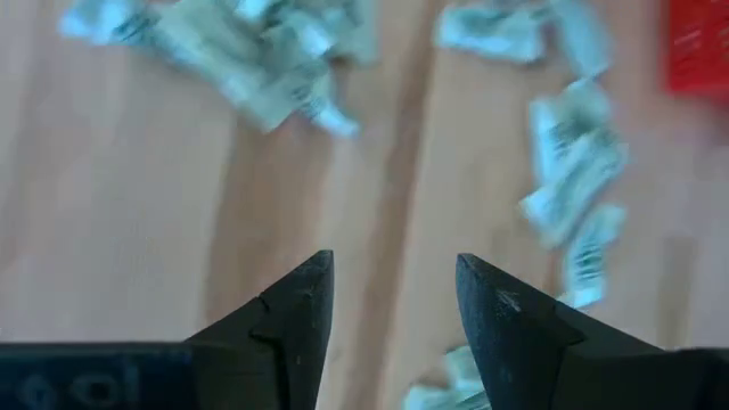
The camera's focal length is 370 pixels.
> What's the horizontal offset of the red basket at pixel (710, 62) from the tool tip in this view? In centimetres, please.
The lateral shift required before the jaws line up with the red basket at pixel (710, 62) is 18.8 centimetres right.
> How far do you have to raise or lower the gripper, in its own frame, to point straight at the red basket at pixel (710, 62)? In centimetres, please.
The up/down offset of the red basket at pixel (710, 62) from the tool axis, in the tool frame, is 6.3 centimetres up.
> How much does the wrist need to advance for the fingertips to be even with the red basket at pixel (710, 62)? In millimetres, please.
Only counting the approach direction, the red basket at pixel (710, 62) is forward of the fingertip plane by 132 millimetres.
